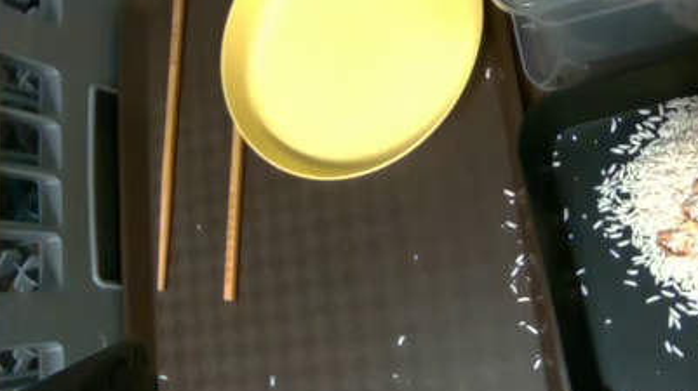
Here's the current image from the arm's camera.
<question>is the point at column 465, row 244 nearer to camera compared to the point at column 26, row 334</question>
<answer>yes</answer>
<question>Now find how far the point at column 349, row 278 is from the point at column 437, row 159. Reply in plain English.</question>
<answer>About 9.3 cm apart.</answer>
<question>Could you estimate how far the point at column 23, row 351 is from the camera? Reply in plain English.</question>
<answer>The depth is 37.1 cm.</answer>
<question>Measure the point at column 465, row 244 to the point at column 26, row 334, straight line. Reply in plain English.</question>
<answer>Close to 27.3 cm.</answer>
